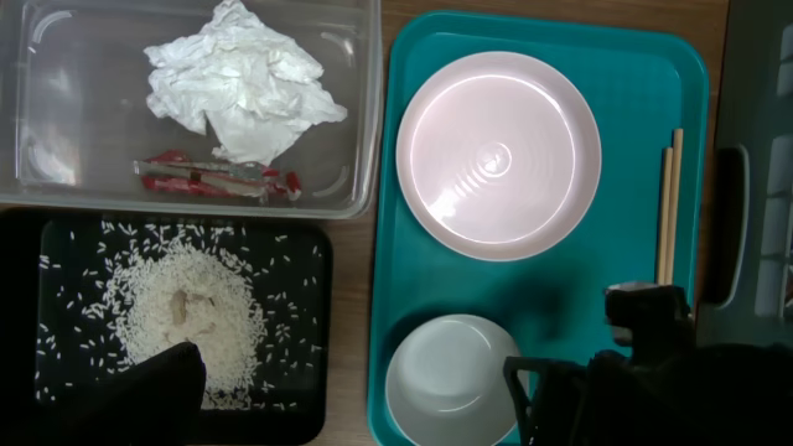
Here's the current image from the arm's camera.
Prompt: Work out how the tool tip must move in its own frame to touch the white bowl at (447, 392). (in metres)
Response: right 0.047 metres; down 0.234 metres; forward 0.198 metres

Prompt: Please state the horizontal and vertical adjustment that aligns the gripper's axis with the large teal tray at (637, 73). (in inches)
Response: right 9.2 inches; up 1.3 inches

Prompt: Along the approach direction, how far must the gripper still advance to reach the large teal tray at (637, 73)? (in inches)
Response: 13.5 inches

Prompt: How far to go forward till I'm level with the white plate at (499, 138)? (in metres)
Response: 0.303 metres

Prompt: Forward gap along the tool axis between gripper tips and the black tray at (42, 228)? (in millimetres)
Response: 239 millimetres

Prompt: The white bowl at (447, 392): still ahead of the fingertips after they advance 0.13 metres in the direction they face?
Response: yes

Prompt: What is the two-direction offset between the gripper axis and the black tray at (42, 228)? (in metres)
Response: left 0.310 metres; down 0.084 metres

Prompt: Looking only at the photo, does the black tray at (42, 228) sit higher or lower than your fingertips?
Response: higher

